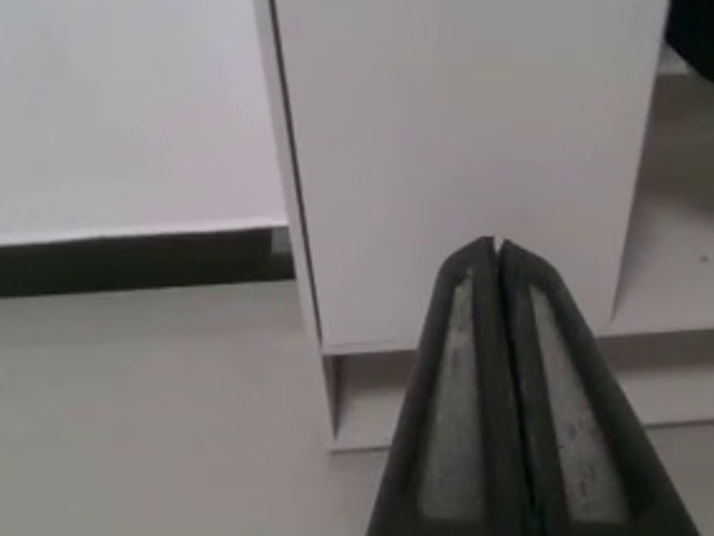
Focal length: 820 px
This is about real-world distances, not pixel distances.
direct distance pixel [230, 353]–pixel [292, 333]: 7 centimetres
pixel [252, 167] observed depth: 85 centimetres
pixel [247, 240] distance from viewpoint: 90 centimetres
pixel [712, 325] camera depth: 66 centimetres
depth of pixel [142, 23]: 76 centimetres
